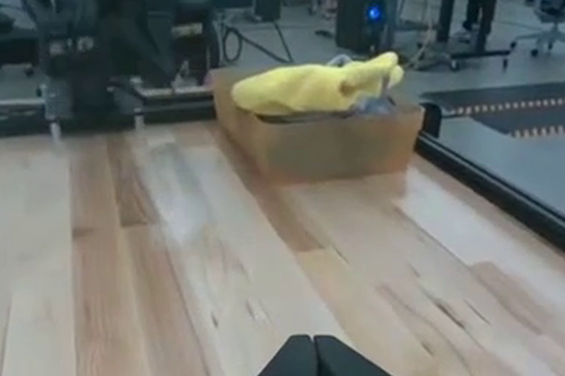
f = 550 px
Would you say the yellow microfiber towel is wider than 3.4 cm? yes
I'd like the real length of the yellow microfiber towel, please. about 17.4 cm
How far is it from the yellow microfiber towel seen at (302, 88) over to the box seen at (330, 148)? about 6.6 cm
